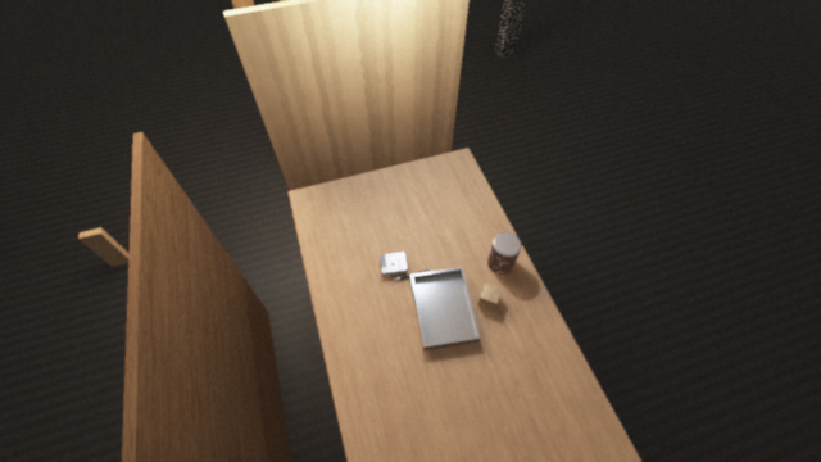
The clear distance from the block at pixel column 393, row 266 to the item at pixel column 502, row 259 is 8.9 inches.
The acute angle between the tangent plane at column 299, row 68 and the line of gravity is 0 deg.
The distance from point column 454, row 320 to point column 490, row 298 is 4.3 inches.
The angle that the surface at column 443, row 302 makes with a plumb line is 90 deg.
